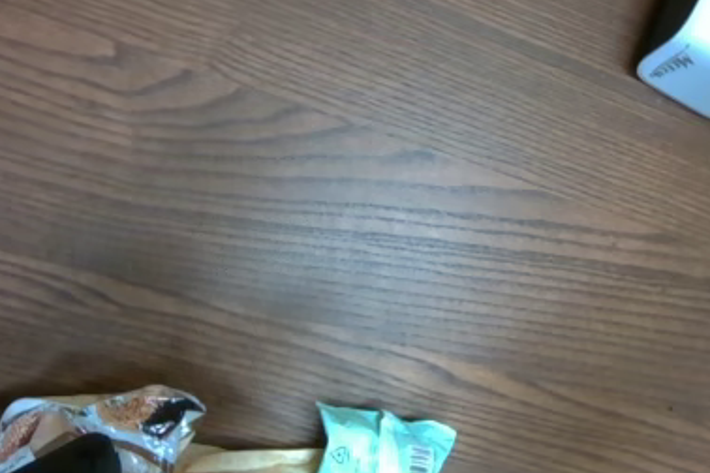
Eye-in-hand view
**Question:** Quick one: fingertip distance to the pale green packet at (384, 457)? Report lengths in mm.
**Answer:** ~243 millimetres.

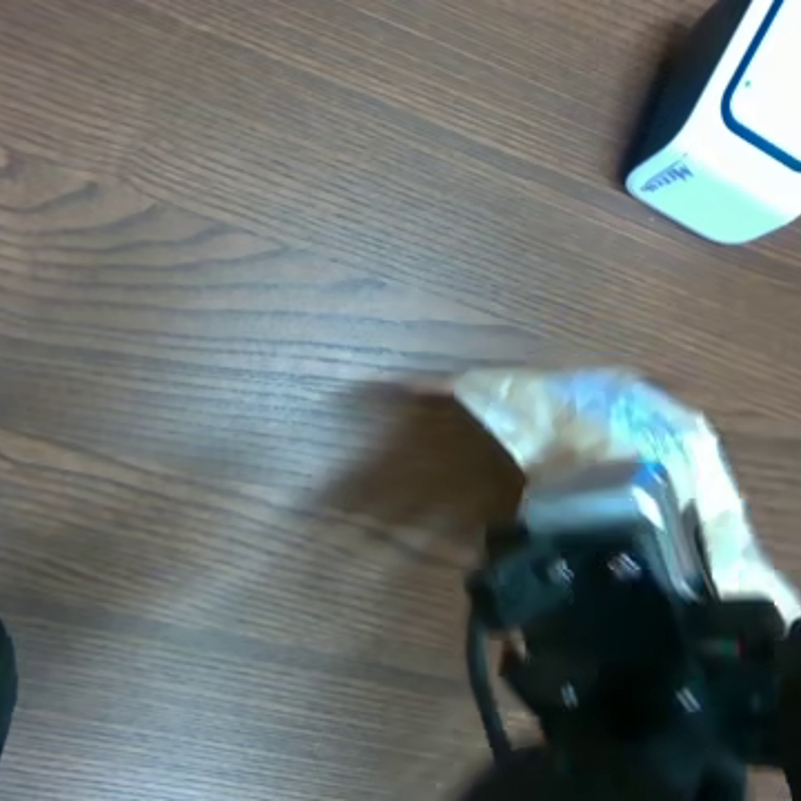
**Question:** Quick one: fingertip distance to the small white barcode scanner at (779, 70)? Report lengths in mm.
**Answer:** ~391 millimetres.

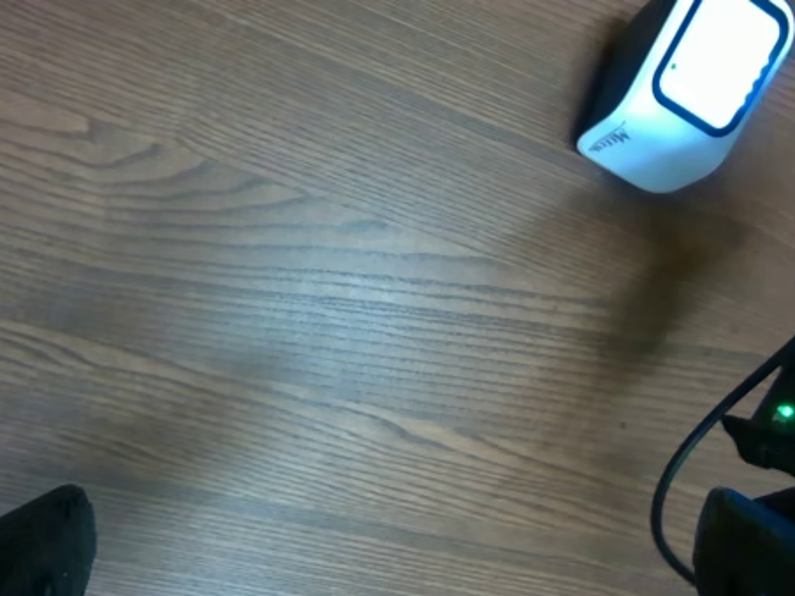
**Question:** Quick one: fingertip distance to the small white barcode scanner at (695, 55)? Report lengths in mm.
**Answer:** ~390 millimetres.

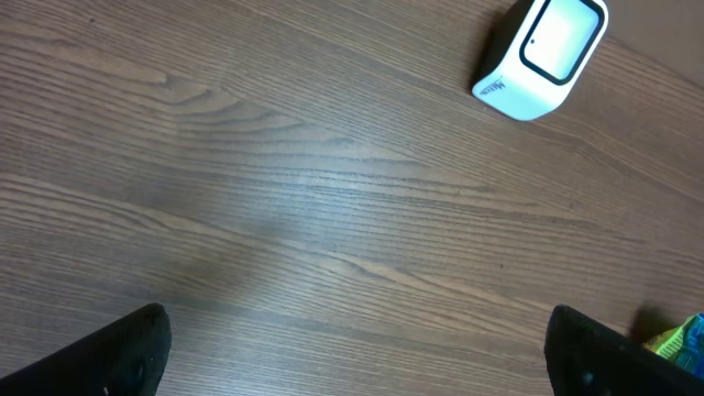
**Question:** Quick one: fingertip distance to the small white barcode scanner at (548, 32)? Report lengths in mm.
**Answer:** ~391 millimetres.

